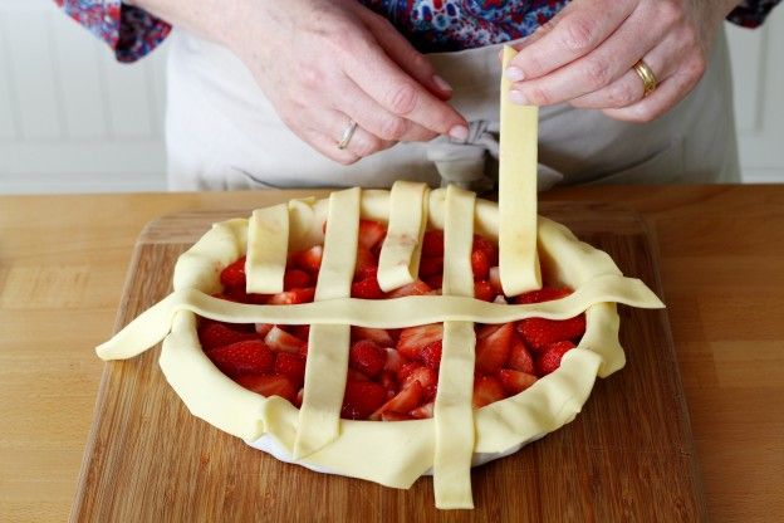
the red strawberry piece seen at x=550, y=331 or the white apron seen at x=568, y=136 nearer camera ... red strawberry piece
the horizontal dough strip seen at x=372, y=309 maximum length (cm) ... 33.3
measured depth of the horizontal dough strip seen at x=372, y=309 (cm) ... 107.5
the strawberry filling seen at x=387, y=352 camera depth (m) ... 1.061
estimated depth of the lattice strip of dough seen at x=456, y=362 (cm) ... 103.6
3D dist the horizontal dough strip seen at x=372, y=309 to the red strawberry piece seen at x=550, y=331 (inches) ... 4.2
